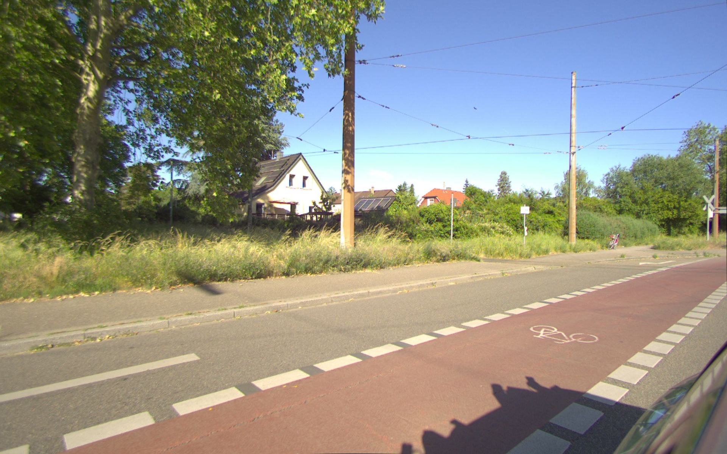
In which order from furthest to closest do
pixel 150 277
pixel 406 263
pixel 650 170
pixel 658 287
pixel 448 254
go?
1. pixel 650 170
2. pixel 448 254
3. pixel 406 263
4. pixel 658 287
5. pixel 150 277

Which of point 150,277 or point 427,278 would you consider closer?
point 150,277

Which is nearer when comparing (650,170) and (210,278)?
(210,278)

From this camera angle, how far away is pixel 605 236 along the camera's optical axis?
1033 inches

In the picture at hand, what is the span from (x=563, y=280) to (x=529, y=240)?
9.89 m

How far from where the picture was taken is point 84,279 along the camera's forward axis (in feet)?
23.5

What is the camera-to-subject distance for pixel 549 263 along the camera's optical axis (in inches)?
579

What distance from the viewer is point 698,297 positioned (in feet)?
26.9

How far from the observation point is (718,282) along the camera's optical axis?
10392 mm

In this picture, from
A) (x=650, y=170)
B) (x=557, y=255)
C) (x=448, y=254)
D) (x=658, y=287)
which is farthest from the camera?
(x=650, y=170)

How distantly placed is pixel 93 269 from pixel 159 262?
1.15 metres

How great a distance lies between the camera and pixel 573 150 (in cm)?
2259

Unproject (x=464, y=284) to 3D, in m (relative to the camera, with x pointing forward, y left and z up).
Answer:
(9.52, -2.67, -1.50)

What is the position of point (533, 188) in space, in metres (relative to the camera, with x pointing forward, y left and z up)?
(33.70, -15.65, 2.98)

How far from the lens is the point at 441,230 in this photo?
22.0 metres

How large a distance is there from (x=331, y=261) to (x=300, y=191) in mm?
30018

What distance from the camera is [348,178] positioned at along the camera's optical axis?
12654mm

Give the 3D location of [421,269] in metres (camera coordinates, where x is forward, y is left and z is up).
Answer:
(11.19, -1.88, -1.36)

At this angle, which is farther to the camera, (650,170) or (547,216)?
(650,170)

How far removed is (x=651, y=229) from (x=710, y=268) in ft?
76.0

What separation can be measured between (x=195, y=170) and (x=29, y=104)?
5060mm

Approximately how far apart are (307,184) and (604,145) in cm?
2710

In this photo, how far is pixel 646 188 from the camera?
4494 centimetres
